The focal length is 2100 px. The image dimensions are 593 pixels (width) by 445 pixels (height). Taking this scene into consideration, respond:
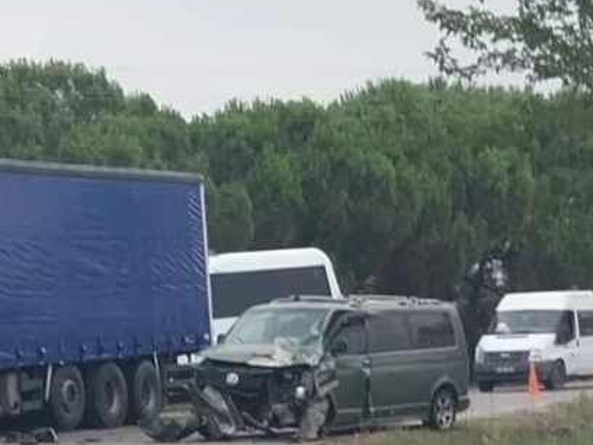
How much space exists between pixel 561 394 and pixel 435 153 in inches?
775

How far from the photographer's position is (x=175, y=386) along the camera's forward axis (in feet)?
117

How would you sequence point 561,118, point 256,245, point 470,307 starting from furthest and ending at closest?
point 470,307 → point 256,245 → point 561,118

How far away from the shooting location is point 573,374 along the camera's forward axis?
163 feet

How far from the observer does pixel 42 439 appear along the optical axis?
97.7 ft

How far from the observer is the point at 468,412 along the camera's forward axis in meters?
36.5

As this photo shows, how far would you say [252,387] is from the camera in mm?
28586

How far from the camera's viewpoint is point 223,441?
2857 cm

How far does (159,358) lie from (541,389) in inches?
608

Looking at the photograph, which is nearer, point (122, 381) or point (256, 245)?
point (122, 381)

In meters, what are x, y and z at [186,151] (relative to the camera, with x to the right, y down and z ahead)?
(-3.22, -2.07, 61.54)

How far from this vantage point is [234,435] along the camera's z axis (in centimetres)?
2880

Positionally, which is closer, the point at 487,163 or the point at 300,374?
the point at 300,374

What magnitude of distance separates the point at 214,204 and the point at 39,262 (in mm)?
26632

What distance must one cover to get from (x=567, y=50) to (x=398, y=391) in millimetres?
17116

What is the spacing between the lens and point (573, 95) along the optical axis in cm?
1402

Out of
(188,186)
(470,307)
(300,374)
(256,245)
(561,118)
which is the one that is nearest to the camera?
(561,118)

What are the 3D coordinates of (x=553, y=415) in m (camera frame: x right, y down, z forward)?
(3.74, 2.81, 30.66)

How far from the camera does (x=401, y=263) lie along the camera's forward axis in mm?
65656

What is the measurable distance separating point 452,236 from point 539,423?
116ft

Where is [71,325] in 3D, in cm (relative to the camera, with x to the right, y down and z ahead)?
(-340, 155, 3179)

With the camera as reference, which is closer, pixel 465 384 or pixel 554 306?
pixel 465 384

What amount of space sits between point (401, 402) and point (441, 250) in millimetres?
34836
